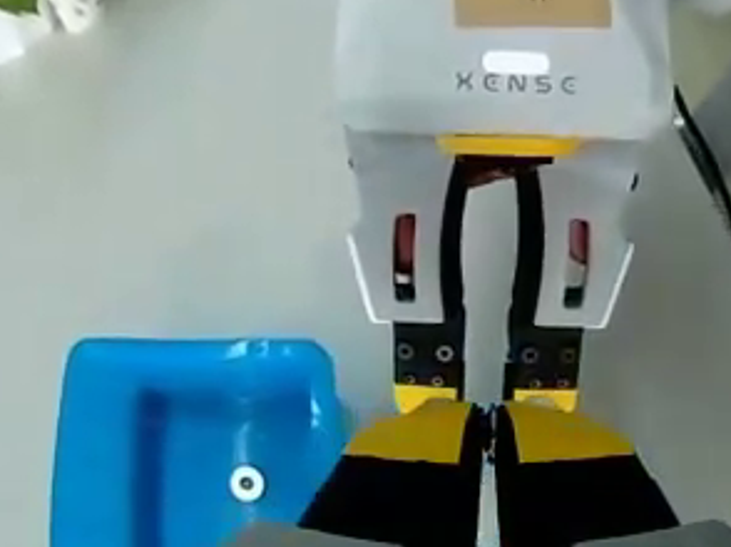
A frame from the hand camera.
The washer near <247, 486> has a depth from the camera of 8.5 in.
From the viewpoint of this photo, the point at <657, 463> is 7.7 in away.
In camera coordinates, the point at <331, 220> has a depth of 11.4 in.
The distance from the camera to the point at <428, 321> comes out to 6.3 in.
From the look of it, the point at <714, 289> is 9.0 in from the camera.
From where the picture was taken, the point at <140, 38> is about 16.7 in away.
The photo places the point at <95, 113> at a depth of 14.7 in.
The distance from the point at <95, 113> to the washer near <247, 486> is 12.3 in.
